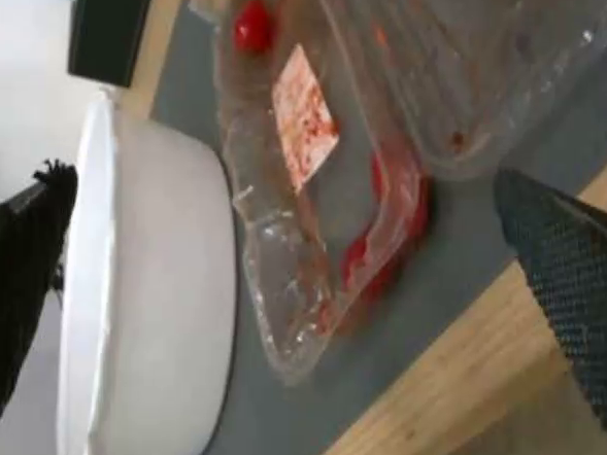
Q1. Could you tell me how far apart the point at (45,397) and the point at (149,50) really are? I need it in cm. Digits only.
A1. 92.8

Q2. Could you tell me how far apart the point at (21,453) and the point at (453,209) really are? I need it in cm. Digits only.
A2. 128.1

Q3. Could you tell me how far apart the point at (558,287) and the point at (112,147) really are? I need it in cm. Digits only.
A3. 25.0

Q4. how far away is the point at (558,287) from the camera in this shot
I need it in cm. Digits only.
A4. 10.4

Q5. What's the depth of the point at (1,311) in this frame? I need it in cm. Digits only.
A5. 8.6

Q6. For this image, determine the depth of the point at (453,209). I need it in cm. Digits only.
A6. 19.4

Q7. Give me the range from the camera to the point at (21,453). I need it in cm. Digits only.
A7. 116.3

